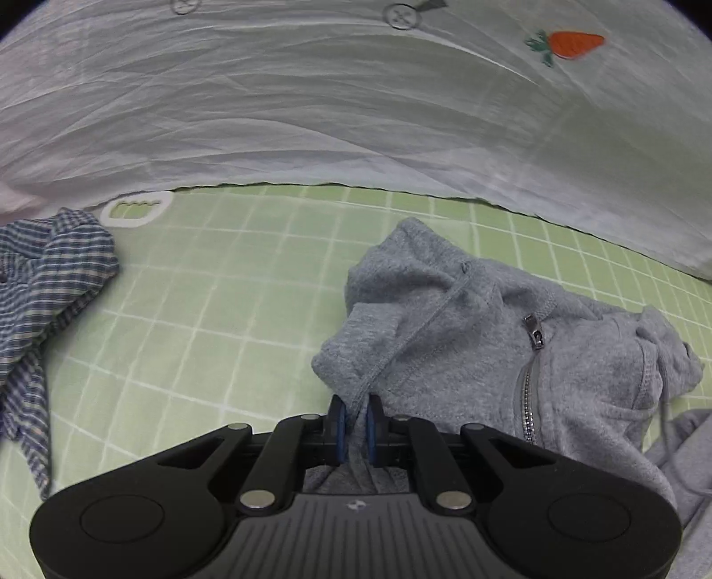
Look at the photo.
* **range delta the green checked sheet near [223, 289] minus the spot at pixel [233, 471]:** 14.6 cm
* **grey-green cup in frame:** NO
